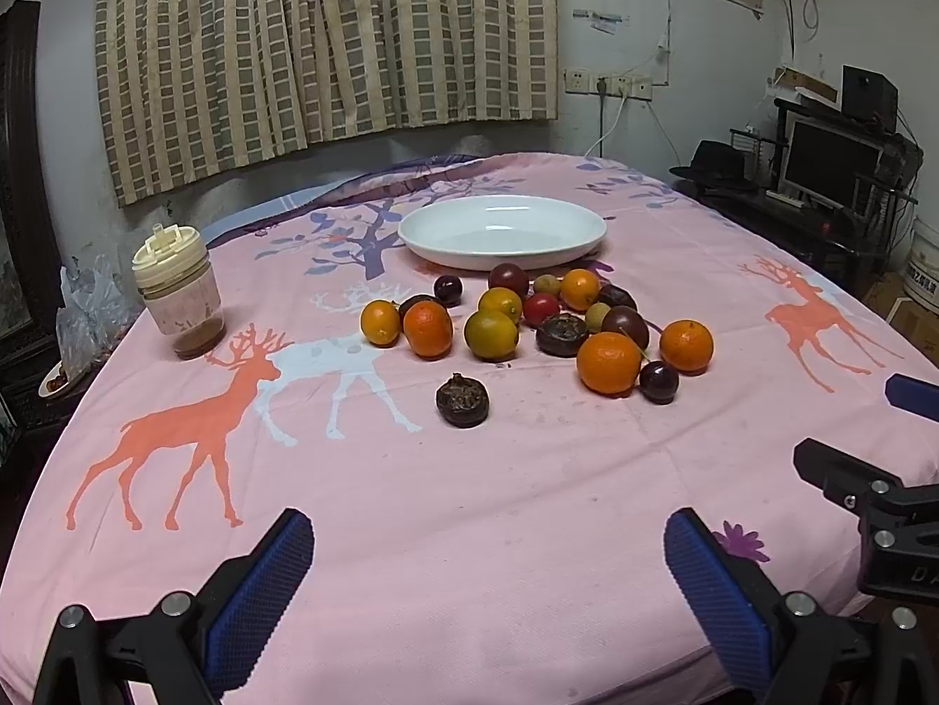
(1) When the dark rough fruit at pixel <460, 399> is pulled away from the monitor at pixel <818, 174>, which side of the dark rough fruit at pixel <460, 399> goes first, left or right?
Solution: left
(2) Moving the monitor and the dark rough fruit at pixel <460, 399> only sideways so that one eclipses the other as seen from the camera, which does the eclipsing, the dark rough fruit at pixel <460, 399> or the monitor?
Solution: the dark rough fruit
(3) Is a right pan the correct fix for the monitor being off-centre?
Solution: yes
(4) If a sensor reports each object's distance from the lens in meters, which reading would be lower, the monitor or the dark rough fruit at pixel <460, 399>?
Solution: the dark rough fruit
